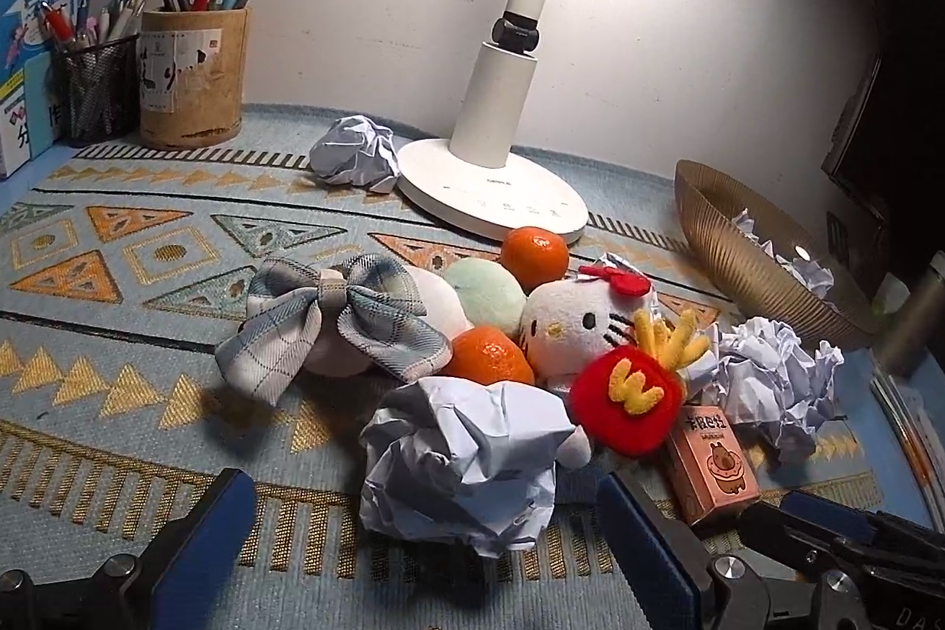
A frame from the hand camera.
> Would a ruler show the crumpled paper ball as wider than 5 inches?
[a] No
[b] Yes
a
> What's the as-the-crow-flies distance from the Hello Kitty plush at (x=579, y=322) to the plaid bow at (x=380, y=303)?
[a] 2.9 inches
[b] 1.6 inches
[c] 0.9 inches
a
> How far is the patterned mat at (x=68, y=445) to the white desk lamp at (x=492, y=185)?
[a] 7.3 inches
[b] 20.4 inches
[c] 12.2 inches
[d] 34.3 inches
c
